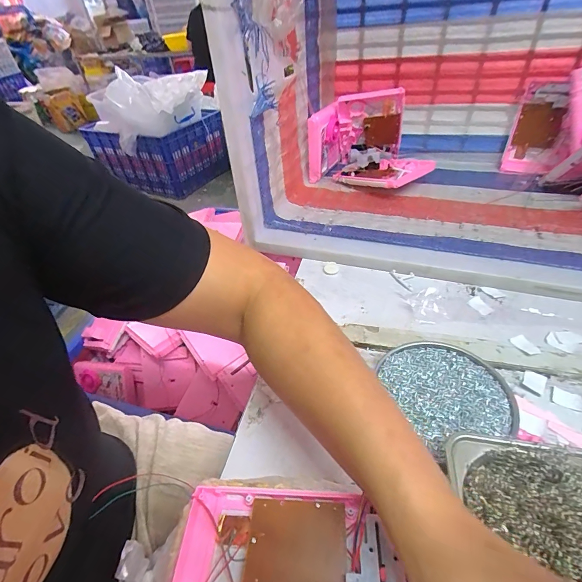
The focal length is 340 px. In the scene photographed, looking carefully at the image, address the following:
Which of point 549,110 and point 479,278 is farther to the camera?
point 549,110

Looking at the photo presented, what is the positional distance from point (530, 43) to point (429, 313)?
1.901 ft

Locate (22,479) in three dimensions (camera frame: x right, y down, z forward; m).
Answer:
(-0.149, 0.105, 0.189)

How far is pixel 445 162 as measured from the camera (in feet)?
2.527

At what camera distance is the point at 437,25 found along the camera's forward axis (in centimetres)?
63.6

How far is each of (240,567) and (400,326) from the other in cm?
30.7

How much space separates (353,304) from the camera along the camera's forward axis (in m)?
0.482

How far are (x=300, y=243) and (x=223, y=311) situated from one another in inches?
12.67

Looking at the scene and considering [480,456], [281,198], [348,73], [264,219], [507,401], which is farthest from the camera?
[348,73]

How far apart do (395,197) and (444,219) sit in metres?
0.115

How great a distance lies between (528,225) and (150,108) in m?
2.545

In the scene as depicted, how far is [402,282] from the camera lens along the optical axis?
1.662ft

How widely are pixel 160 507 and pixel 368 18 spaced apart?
0.896 metres

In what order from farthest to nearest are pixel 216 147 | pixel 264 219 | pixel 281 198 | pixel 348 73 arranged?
pixel 216 147 > pixel 348 73 > pixel 281 198 > pixel 264 219

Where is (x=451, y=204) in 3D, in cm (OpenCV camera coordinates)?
(30.2, -16.4, 64.3)

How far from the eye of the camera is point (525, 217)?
58.4 cm

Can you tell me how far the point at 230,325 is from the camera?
29.8 centimetres

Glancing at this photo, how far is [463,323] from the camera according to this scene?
43.9 cm

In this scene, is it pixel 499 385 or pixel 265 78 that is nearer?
pixel 499 385

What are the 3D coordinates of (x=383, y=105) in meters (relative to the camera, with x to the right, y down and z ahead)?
(0.190, -0.381, 0.700)

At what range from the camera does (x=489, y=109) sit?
0.699 metres

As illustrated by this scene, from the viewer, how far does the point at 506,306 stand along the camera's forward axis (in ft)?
1.497

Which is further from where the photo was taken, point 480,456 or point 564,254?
point 564,254
